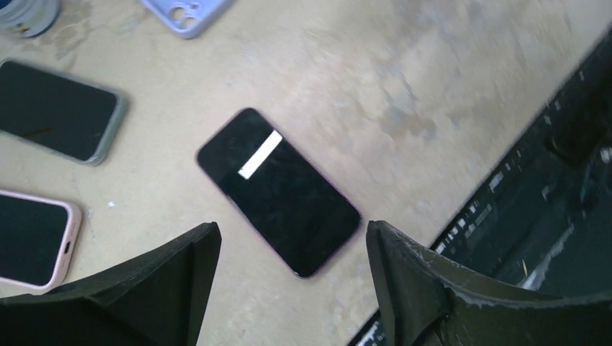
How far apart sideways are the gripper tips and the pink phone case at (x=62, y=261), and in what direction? Roughly 0.206 m left for the pink phone case.
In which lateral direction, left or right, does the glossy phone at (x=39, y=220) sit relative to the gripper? I'm going with left.
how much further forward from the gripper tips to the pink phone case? About 0.042 m along the axis.
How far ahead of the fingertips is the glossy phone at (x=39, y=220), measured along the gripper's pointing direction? Estimated 0.072 m.
